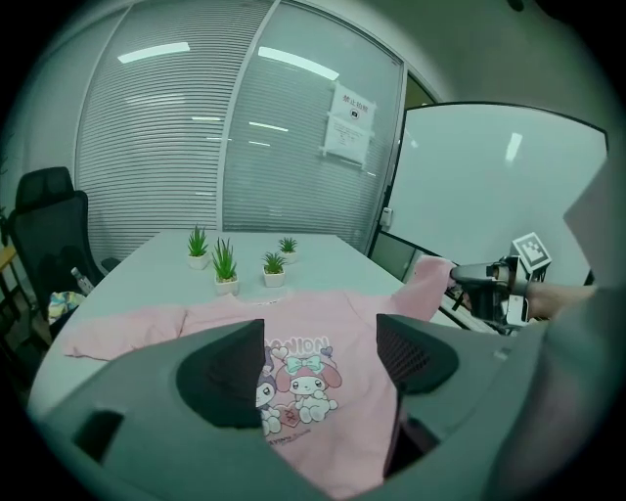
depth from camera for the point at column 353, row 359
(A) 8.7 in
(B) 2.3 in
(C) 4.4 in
A
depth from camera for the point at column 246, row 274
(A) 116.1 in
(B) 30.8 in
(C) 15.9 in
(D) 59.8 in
C
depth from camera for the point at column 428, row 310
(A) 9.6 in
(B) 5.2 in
A
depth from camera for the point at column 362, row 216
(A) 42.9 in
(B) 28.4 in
A
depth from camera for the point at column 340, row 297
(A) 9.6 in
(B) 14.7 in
B
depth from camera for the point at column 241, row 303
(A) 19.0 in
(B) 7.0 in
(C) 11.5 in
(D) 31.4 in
C
